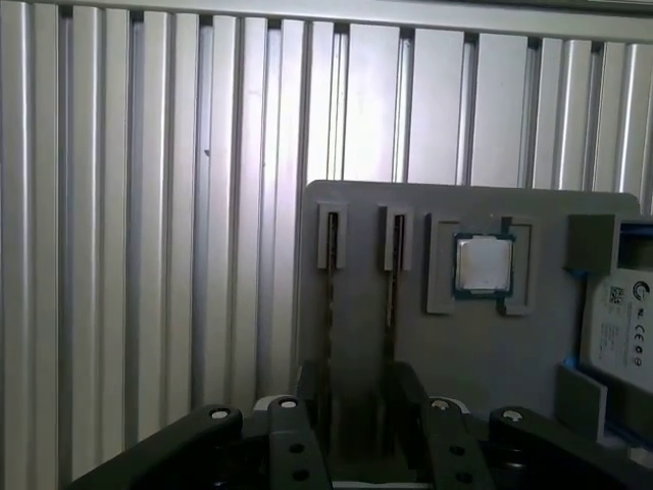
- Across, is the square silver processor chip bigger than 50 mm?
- no
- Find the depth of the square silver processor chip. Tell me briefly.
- The estimated depth of the square silver processor chip from the camera is 230 mm.
